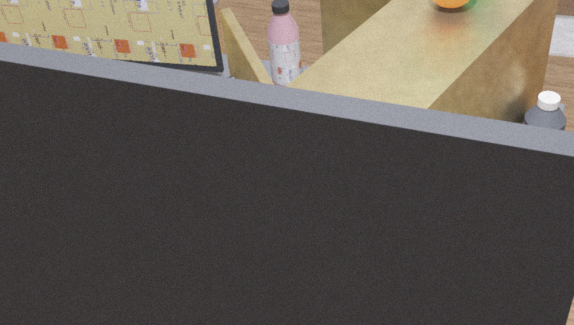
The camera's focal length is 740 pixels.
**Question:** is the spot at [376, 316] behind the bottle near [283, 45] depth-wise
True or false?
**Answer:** False.

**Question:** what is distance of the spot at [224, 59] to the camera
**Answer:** ~143.2 centimeters.

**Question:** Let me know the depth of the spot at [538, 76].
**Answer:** ~108.6 centimeters.

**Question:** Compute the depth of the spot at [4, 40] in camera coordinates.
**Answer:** ~128.6 centimeters.

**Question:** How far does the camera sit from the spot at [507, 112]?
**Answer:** ~102.9 centimeters.

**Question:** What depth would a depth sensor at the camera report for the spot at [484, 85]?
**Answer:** ~91.4 centimeters.

